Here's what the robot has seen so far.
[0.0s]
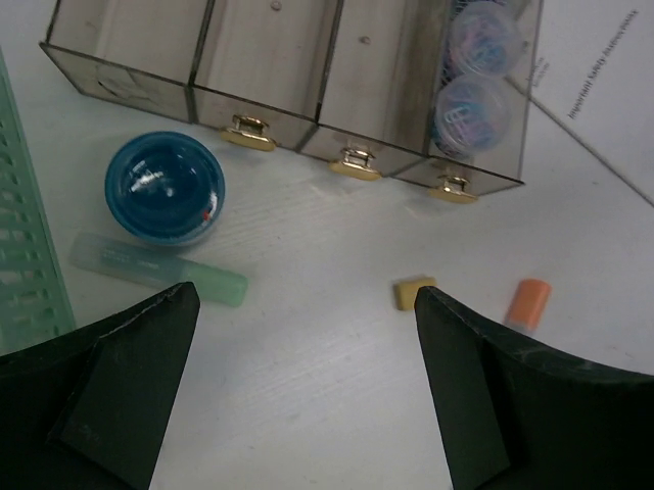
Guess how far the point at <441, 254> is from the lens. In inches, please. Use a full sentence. The distance from the camera to the point at <441, 254> is 13.2in.
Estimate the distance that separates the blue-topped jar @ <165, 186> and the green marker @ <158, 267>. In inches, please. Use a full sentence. Going straight from the blue-topped jar @ <165, 186> to the green marker @ <158, 267> covers 2.9in.
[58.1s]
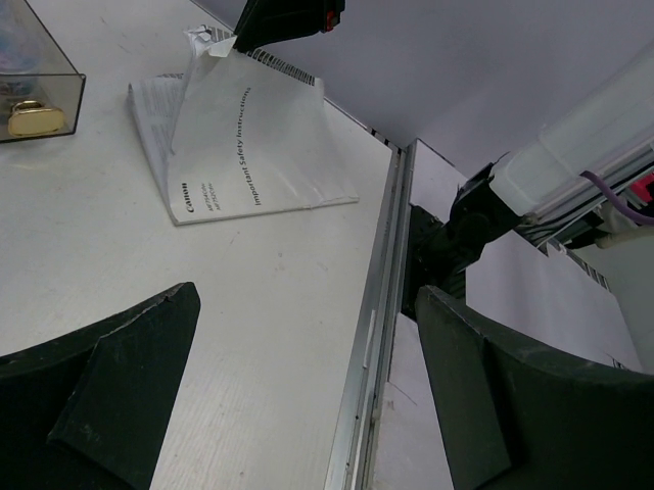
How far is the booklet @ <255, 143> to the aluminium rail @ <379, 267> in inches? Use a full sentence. The booklet @ <255, 143> and the aluminium rail @ <379, 267> sit about 8.2in from each other.
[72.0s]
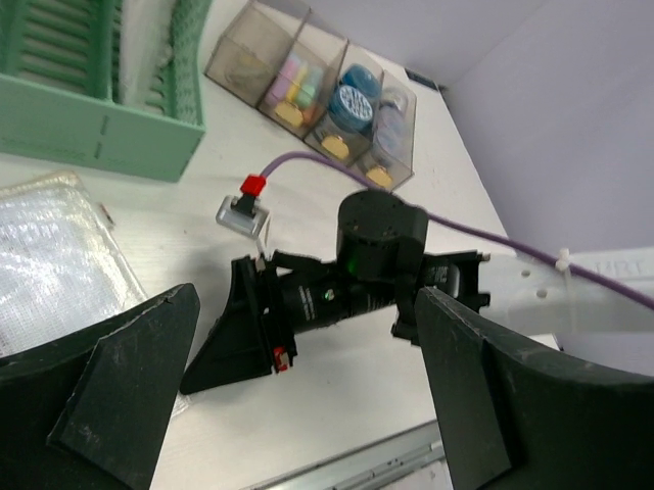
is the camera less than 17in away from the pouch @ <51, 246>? yes
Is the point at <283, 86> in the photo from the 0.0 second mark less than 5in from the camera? no
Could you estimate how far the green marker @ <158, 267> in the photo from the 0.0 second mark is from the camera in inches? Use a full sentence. The z-distance from the camera to the green marker @ <158, 267> in the photo from the 0.0 second mark is 10.7in.
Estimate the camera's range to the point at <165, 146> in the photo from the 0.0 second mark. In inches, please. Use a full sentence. The z-distance from the camera to the point at <165, 146> in the photo from the 0.0 second mark is 8.7in.
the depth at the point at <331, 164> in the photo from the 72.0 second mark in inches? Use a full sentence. Seen from the camera, the point at <331, 164> in the photo from the 72.0 second mark lies at a depth of 23.3in.
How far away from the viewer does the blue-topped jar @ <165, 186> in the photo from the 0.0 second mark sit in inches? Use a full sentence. The range from the camera to the blue-topped jar @ <165, 186> in the photo from the 0.0 second mark is 8.6in.
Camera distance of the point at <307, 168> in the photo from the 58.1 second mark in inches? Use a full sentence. Measured from the camera, the point at <307, 168> in the photo from the 58.1 second mark is 20.4in away.
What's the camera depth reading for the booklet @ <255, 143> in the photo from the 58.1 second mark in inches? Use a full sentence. The depth of the booklet @ <255, 143> in the photo from the 58.1 second mark is 18.2in.
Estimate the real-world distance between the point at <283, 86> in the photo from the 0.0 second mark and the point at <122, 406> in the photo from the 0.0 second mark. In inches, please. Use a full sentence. The real-world distance between the point at <283, 86> in the photo from the 0.0 second mark and the point at <122, 406> in the photo from the 0.0 second mark is approximately 10.5in.
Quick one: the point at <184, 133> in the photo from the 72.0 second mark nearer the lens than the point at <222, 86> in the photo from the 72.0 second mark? yes
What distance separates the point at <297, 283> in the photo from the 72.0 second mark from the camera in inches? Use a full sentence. The point at <297, 283> in the photo from the 72.0 second mark has a depth from the camera of 13.6in.
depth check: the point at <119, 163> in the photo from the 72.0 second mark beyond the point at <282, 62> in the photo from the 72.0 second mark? no
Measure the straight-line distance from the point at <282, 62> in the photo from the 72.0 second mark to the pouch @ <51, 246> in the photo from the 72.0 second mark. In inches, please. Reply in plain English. Straight-line distance, the point at <282, 62> in the photo from the 72.0 second mark to the pouch @ <51, 246> in the photo from the 72.0 second mark: 16.5in.
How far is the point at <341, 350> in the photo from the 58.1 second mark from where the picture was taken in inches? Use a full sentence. Looking through the camera, the point at <341, 350> in the photo from the 58.1 second mark is about 15.5in away.
